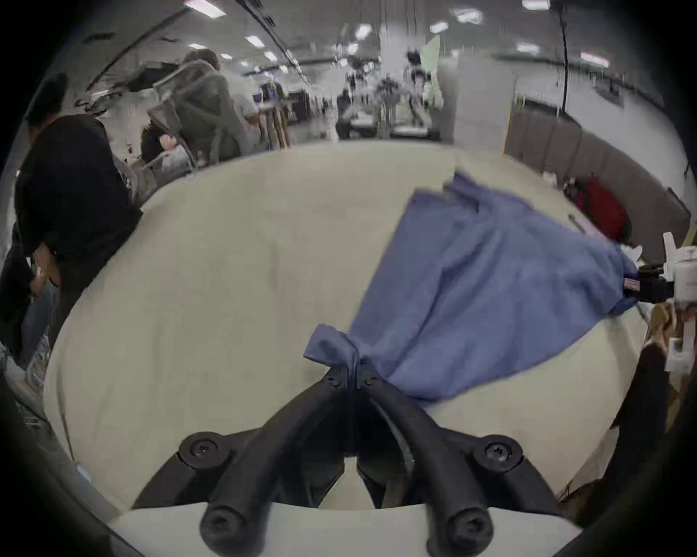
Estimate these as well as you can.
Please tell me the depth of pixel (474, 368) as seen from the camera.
0.138 m.

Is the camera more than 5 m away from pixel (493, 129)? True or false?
False.

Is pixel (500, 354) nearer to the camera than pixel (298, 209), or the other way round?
Pixel (500, 354).

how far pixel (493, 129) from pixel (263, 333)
3.777 m.

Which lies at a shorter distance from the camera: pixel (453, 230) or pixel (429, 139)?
Pixel (453, 230).

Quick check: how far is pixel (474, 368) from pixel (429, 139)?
3.117 m.

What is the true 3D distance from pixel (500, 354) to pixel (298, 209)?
0.362 m.

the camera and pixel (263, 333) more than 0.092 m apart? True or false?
True.

